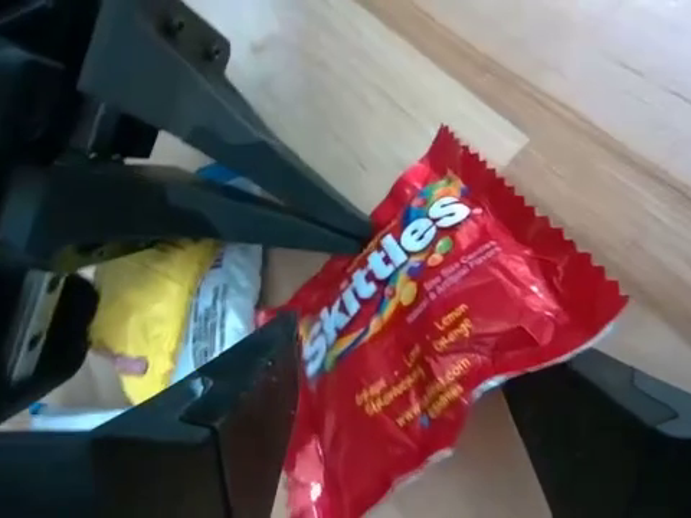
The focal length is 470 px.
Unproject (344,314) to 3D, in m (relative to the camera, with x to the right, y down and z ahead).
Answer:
(0.000, 0.014, 0.120)

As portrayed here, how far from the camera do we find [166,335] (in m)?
0.135

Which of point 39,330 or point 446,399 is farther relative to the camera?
point 39,330

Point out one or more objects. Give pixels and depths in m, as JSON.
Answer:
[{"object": "yellow packet", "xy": [154, 310], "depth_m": 0.139}]

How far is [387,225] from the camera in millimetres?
125

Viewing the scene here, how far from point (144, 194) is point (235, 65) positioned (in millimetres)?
89

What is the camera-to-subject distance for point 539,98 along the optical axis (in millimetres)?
114

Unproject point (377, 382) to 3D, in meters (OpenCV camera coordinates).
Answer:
(0.007, 0.027, 0.103)

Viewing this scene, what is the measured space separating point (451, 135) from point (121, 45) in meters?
0.080

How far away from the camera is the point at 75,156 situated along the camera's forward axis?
12.1 centimetres

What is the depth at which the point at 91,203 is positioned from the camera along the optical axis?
0.116 m

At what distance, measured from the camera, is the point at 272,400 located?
79 millimetres

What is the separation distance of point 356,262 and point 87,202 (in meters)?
0.068

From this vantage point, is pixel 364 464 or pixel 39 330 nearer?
pixel 364 464

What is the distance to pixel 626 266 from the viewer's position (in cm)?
9.7

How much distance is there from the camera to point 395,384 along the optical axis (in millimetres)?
100

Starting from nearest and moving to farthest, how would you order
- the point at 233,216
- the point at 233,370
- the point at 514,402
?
the point at 233,370, the point at 514,402, the point at 233,216

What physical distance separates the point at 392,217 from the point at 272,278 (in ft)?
0.162
